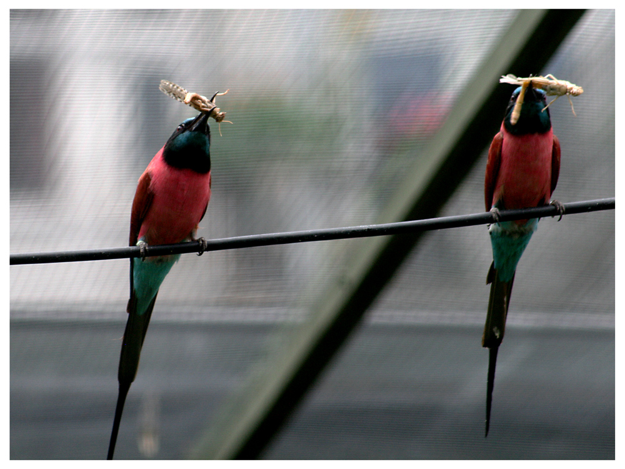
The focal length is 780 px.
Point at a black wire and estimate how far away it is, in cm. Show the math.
Location: (311, 236)
Edge pixels: (9, 262), (613, 206)
Size in the image = √((613 - 9)² + (262 - 206)²) = 607 px
Real size ≈ 51.3 cm
Distance = focal length · real size / size in the image = 780 · 51.3 / 607 = 65.9 cm
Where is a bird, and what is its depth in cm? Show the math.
Location: (514, 190)
Edge pixels: (484, 435), (534, 90)
Size in the image = √((534 - 484)² + (435 - 90)²) = 349 px
Real size ≈ 37.1 cm
Distance = focal length · real size / size in the image = 780 · 37.1 / 349 = 82.9 cm
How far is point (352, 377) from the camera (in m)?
1.103
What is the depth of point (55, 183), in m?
1.031
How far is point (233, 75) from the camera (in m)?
1.009
